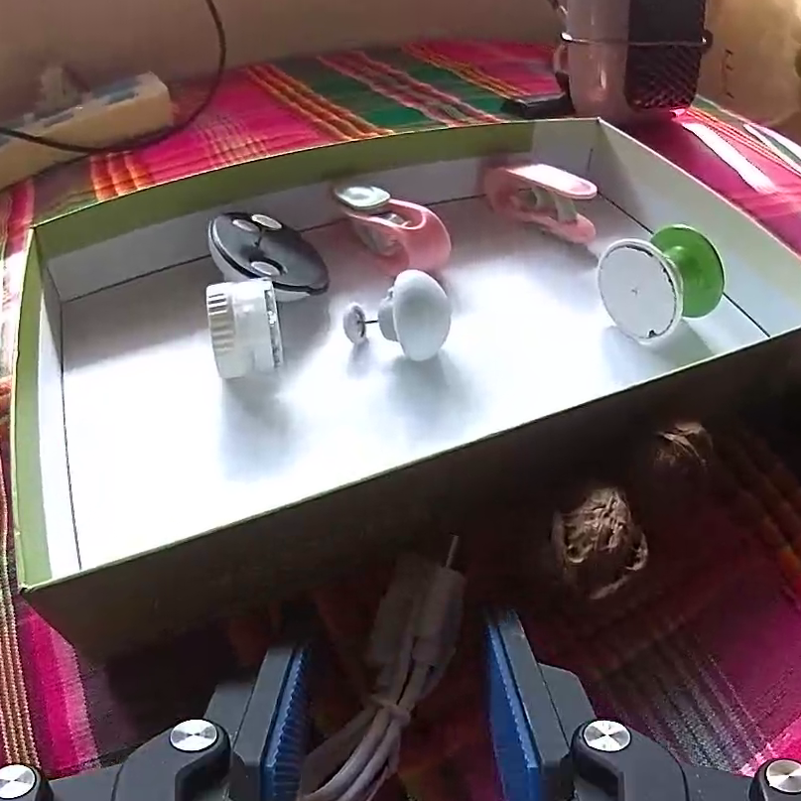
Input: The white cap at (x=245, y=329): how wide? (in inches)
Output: 0.7 inches
